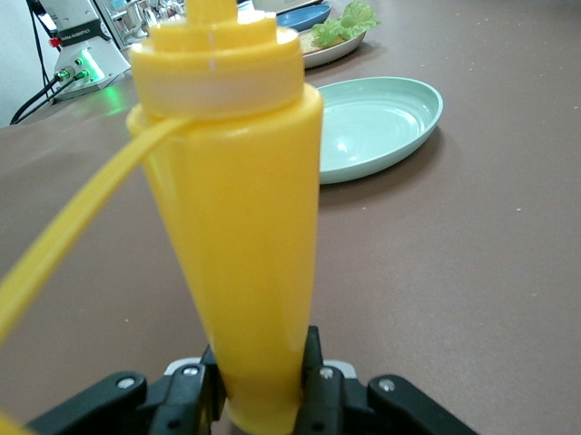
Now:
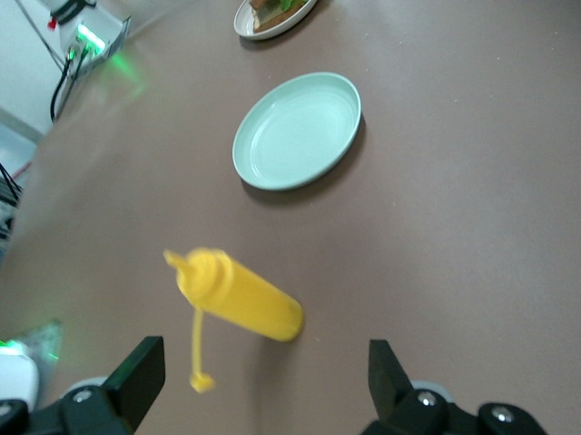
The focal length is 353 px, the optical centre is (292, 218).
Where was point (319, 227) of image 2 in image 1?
[383, 241]
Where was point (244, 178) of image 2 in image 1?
hidden
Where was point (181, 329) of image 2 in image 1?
hidden
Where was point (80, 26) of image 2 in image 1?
[84, 51]
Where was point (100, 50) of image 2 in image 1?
[97, 78]
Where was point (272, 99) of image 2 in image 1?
hidden
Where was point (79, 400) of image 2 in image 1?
on the gripper
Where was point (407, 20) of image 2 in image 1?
[474, 57]
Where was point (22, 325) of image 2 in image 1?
out of view
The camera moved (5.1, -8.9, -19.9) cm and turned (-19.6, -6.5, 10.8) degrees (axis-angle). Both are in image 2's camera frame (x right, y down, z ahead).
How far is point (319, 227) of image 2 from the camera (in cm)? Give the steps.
Same point in image 1: (383, 241)
Lens distortion: small
Without the rotation = (383, 241) rotated by (19.6, 6.5, -10.8) degrees = (424, 93)
Parallax in y = 93 - 227 = -134 px
Pixels from centre = 93 - 218 = -125 px
Depth = (focal length × move down - pixels from centre × move ahead) / parallax = (353 × (-8.9) - (-125) × (-19.9)) / (-134) = (-3141.7 - 2487.5) / (-134) = -5629.2 / (-134) = 42.0 cm
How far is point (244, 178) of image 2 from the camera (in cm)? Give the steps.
Same point in image 1: hidden, so can't triangulate
Depth by eye ≈ 47.8 cm
